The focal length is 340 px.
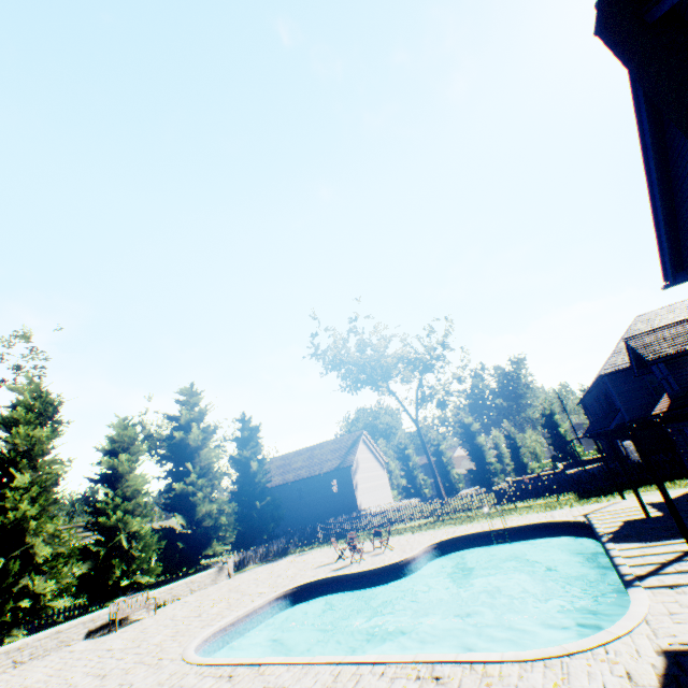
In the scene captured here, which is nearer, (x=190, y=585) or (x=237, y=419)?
(x=190, y=585)

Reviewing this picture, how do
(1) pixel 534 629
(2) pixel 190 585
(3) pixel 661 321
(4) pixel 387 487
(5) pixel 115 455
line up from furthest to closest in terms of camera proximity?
1. (4) pixel 387 487
2. (3) pixel 661 321
3. (5) pixel 115 455
4. (2) pixel 190 585
5. (1) pixel 534 629

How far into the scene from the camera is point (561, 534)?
51.1ft

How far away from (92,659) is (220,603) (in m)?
4.77

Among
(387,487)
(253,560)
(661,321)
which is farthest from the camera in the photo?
(387,487)

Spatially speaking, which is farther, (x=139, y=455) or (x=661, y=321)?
(x=661, y=321)

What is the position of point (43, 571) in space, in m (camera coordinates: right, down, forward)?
(-13.79, 10.44, 15.79)

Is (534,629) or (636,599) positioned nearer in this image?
(636,599)

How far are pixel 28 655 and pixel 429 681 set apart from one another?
16.2m

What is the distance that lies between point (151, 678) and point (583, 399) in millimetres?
41952

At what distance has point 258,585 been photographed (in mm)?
17109

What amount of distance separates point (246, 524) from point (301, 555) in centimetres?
726

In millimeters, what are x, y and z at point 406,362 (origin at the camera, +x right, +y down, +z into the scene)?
(7398, 2213, 40469)

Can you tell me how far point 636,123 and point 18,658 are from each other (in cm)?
2621

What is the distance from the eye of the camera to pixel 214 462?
84.7ft

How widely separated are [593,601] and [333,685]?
12.2m

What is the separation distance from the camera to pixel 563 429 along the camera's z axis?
46688 mm

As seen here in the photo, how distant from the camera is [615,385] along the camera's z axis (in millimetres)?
24562

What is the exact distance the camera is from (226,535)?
24.0 m

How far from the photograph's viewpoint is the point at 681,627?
5.80 metres

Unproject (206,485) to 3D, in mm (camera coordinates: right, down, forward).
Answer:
(-9868, 10177, 24766)

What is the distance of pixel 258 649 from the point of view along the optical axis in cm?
1291

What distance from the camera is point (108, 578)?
17547mm
